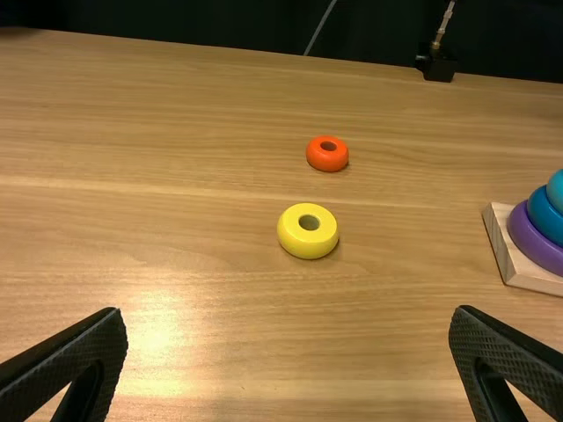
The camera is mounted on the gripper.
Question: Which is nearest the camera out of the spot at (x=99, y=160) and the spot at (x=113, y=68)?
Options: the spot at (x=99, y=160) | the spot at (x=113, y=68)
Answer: the spot at (x=99, y=160)

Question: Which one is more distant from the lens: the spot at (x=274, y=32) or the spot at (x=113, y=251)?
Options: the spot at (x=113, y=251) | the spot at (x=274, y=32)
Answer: the spot at (x=274, y=32)

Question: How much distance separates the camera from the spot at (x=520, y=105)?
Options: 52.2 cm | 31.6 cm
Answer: 52.2 cm

